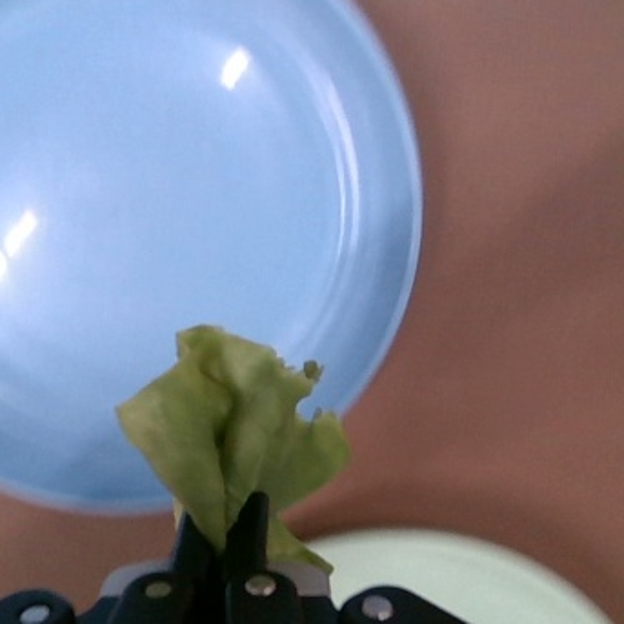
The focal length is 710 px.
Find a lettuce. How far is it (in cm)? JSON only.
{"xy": [235, 441], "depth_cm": 14.4}
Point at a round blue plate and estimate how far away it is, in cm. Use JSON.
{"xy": [104, 197], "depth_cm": 23.6}
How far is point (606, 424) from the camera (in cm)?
25.4
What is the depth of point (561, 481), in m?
0.258
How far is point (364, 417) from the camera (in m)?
0.254
